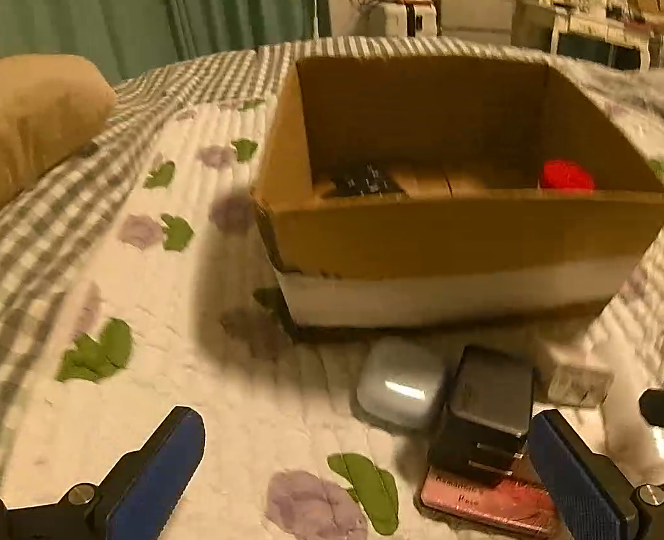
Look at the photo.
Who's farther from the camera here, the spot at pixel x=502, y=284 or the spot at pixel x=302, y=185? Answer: The spot at pixel x=302, y=185.
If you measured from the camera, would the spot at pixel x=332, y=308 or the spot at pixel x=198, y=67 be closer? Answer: The spot at pixel x=332, y=308.
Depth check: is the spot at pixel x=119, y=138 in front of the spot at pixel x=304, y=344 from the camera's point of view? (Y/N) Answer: N.
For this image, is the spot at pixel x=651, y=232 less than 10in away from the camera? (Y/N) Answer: Y.
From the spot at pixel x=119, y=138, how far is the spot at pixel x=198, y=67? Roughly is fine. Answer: 14in.
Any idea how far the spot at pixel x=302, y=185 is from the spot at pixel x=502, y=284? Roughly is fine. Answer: 6in.
